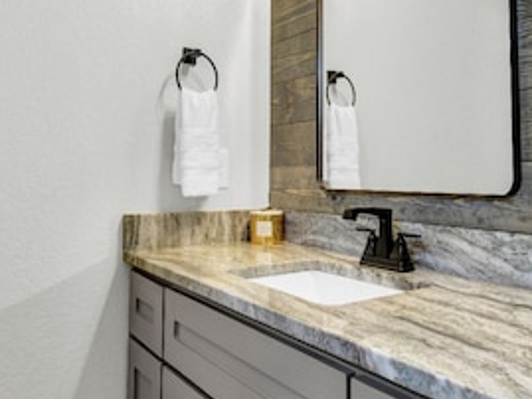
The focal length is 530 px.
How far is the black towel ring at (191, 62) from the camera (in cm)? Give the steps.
Edges: (173, 73), (219, 73)
True size ≈ 13.7 cm
Size in pixels = 219 − 173 = 46 px
Depth = focal length × true size / size in pixels = 530 × 13.7 / 46 = 157.8 cm
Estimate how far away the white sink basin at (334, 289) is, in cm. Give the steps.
Edges: (249, 280), (401, 291)
True size ≈ 36.6 cm
Size in pixels = √((401 − 249)² + (291 − 280)²) = 152 px
Depth = focal length × true size / size in pixels = 530 × 36.6 / 152 = 127.6 cm
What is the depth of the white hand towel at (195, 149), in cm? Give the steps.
Edges: (199, 90), (198, 198)
True size ≈ 30.9 cm
Size in pixels = √((199 − 198)² + (198 − 90)²) = 108 px
Depth = focal length × true size / size in pixels = 530 × 30.9 / 108 = 151.6 cm
